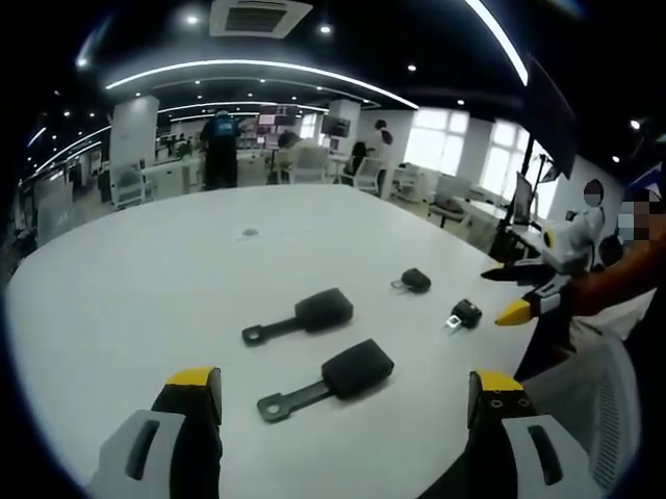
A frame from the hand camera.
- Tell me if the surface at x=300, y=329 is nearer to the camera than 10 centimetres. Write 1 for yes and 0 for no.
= 0
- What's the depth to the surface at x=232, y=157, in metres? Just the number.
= 2.114
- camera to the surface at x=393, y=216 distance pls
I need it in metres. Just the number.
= 0.838
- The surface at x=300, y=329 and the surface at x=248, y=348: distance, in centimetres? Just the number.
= 7.8
